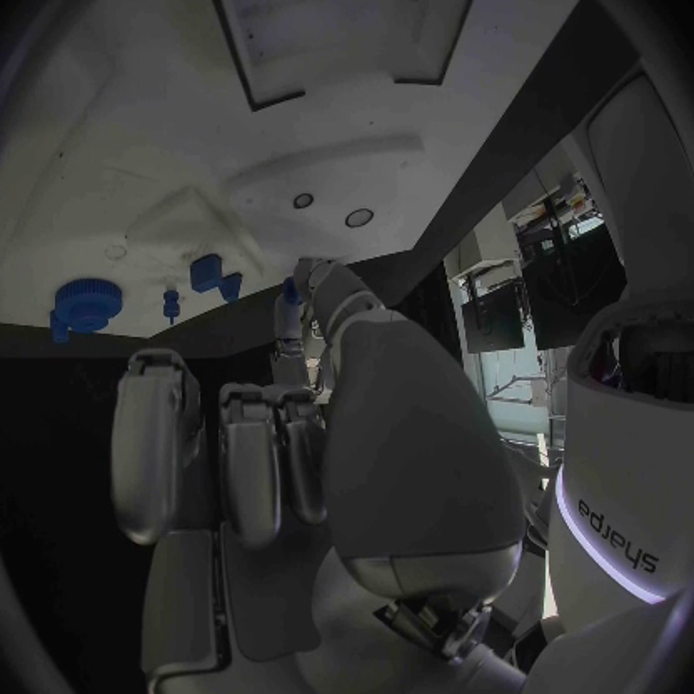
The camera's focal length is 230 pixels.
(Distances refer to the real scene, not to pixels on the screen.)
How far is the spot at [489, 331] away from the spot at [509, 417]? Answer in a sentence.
The spot at [509, 417] lies at a distance from the spot at [489, 331] of about 1.78 meters.
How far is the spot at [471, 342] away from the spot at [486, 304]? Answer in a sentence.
The spot at [486, 304] lies at a distance from the spot at [471, 342] of about 0.27 meters.
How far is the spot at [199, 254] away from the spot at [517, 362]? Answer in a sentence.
The spot at [517, 362] lies at a distance from the spot at [199, 254] of about 3.06 meters.
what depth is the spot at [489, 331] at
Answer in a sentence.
The camera is separated from the spot at [489, 331] by 1.43 meters.
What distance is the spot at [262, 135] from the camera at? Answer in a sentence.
The spot at [262, 135] has a depth from the camera of 0.08 meters.
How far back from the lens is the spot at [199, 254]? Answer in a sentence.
Looking through the camera, the spot at [199, 254] is about 0.13 meters away.
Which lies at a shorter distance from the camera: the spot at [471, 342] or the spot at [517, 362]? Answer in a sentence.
Of the spot at [471, 342] and the spot at [517, 362], the lower depth value goes to the spot at [471, 342].
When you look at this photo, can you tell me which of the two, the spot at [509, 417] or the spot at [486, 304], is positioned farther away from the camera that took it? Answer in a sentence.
Given the spot at [509, 417] and the spot at [486, 304], the farther one from the lens is the spot at [509, 417].
